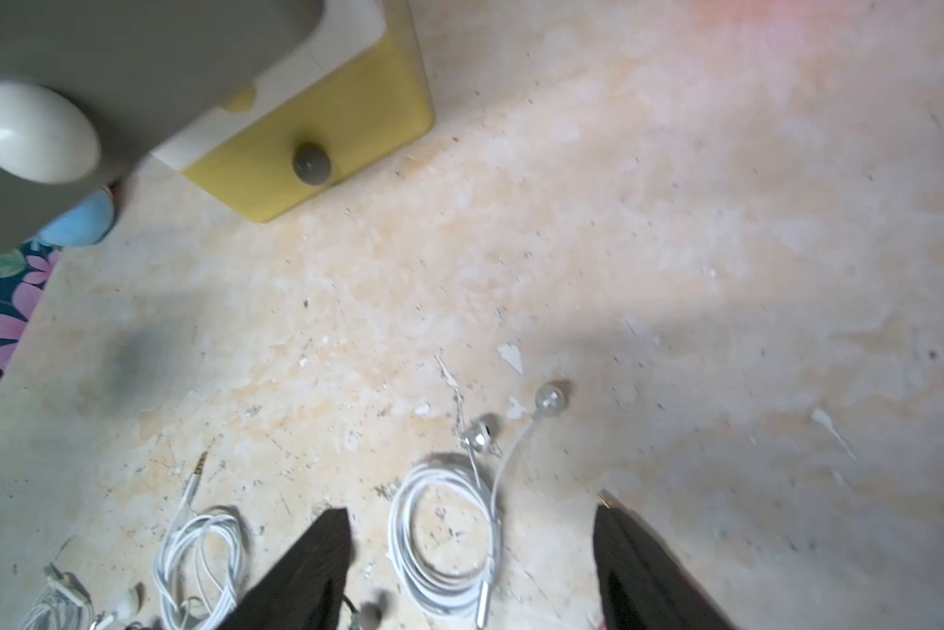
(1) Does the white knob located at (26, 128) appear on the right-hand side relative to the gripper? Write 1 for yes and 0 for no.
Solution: 0
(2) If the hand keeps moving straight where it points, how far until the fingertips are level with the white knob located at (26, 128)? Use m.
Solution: 0.067
